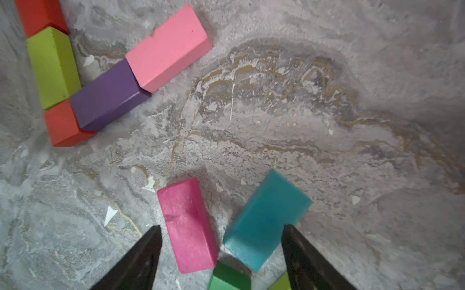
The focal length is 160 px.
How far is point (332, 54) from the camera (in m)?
0.112
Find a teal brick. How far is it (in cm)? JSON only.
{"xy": [276, 206], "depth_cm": 10.4}
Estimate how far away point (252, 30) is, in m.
0.122
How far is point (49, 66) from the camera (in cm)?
13.7
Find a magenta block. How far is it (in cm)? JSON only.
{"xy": [180, 197], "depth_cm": 11.8}
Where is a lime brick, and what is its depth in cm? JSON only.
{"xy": [49, 45], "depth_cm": 13.7}
